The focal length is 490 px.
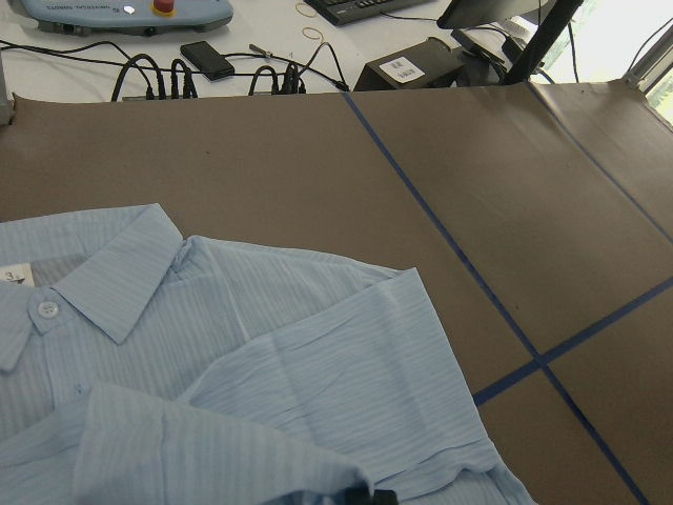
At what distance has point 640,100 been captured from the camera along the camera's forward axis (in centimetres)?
91.0

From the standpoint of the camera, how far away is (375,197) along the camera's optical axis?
1.466 feet

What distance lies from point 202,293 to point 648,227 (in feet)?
1.792

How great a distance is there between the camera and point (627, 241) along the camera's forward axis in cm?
55.6

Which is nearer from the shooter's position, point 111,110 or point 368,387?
point 368,387

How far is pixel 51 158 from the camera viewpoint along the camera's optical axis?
1.131ft

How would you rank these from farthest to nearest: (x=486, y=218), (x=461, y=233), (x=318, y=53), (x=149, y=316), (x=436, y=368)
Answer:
(x=318, y=53), (x=486, y=218), (x=461, y=233), (x=436, y=368), (x=149, y=316)

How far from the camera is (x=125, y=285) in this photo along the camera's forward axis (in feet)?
0.994

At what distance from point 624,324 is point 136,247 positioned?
16.84 inches

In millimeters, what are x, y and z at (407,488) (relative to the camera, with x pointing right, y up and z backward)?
(40, -133, -278)

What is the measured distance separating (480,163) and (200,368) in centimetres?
39.8

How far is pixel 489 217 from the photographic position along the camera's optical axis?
49.0cm

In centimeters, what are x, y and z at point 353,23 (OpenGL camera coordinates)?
(3.2, 44.0, -92.9)

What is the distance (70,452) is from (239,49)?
64.3 cm

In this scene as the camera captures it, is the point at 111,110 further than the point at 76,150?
Yes

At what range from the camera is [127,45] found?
0.662 metres

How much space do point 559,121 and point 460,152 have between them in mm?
257

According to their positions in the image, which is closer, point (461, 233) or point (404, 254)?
point (404, 254)

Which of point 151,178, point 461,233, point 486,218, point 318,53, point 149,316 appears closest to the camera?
point 149,316

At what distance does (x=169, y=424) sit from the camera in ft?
0.715

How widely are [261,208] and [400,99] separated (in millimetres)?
280

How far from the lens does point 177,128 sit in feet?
1.347

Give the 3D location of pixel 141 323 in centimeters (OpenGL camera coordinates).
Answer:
(-11.6, -4.0, -29.1)
